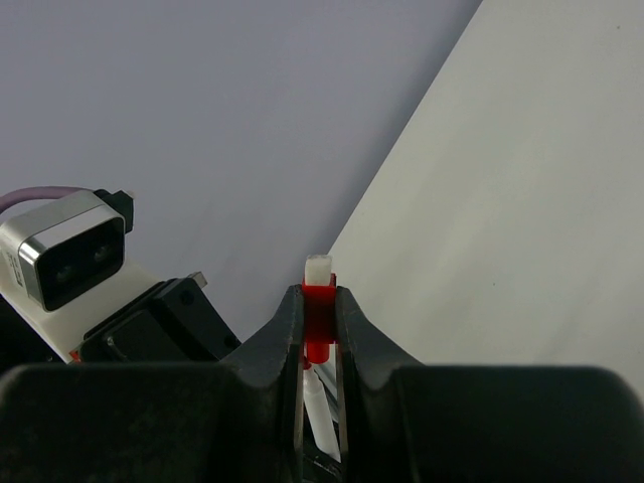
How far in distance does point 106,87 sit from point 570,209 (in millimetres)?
560

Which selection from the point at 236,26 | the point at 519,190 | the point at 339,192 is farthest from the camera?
the point at 339,192

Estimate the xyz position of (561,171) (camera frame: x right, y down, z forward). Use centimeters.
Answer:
(24.6, -7.7, 40.7)

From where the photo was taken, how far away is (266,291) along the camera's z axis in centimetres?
69.1

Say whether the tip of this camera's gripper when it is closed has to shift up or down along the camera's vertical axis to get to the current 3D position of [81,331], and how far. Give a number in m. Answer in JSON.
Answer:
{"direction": "down", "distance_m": 0.021}

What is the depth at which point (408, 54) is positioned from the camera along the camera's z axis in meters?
0.657

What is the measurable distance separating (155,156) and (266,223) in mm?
195

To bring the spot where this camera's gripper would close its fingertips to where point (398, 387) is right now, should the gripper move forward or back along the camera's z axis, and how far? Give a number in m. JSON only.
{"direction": "back", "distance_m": 0.111}

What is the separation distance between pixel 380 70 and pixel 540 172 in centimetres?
33.5

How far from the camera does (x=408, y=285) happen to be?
19.79 inches

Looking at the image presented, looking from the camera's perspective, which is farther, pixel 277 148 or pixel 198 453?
pixel 277 148

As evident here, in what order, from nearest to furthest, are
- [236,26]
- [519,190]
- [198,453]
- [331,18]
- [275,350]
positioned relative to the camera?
[198,453]
[275,350]
[519,190]
[236,26]
[331,18]

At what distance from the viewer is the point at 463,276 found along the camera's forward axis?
445 mm

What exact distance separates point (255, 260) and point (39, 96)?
0.362 m

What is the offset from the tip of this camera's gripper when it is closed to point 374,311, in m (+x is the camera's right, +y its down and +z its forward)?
(0.067, 0.068, 0.378)

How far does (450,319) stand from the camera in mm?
433

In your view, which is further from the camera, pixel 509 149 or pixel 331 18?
pixel 331 18

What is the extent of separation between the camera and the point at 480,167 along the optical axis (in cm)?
49.6

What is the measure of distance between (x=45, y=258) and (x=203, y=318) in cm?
7.4

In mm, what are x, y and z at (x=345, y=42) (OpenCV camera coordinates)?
(30, -315, 607)

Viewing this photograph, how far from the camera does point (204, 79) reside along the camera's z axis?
54.4 centimetres

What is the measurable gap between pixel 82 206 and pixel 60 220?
11mm

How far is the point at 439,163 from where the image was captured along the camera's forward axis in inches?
22.00

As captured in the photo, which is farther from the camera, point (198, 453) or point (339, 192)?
point (339, 192)

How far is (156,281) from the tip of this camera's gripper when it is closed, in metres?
0.110

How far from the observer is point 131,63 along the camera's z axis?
50.2 cm

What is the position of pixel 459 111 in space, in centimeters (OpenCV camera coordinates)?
(19.5, -19.7, 57.5)
